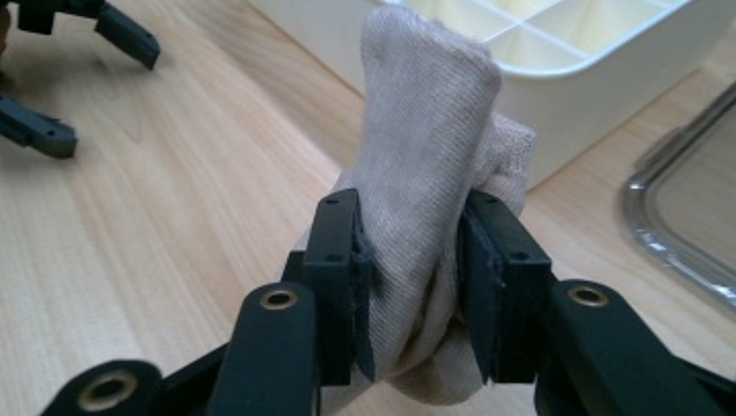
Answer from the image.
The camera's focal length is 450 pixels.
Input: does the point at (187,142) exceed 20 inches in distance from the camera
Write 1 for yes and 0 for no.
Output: 0
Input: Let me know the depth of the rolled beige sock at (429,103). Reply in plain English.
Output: It's roughly 3.1 inches from the lens.
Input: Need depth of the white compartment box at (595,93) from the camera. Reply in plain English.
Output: Depth: 6.8 inches.
